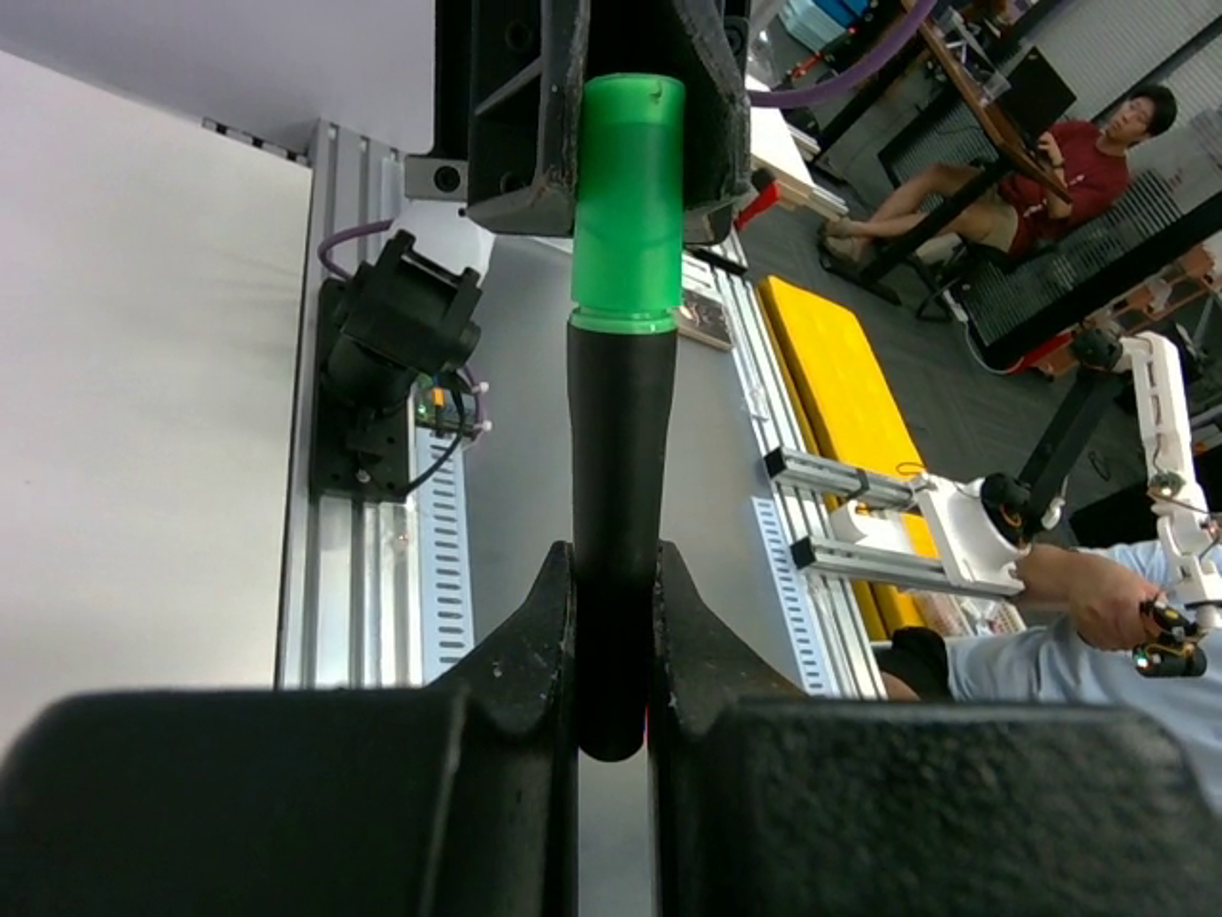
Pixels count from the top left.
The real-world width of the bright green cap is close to 1.4 centimetres.
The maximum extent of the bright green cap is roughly 3.3 centimetres.
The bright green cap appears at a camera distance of 9.6 centimetres.
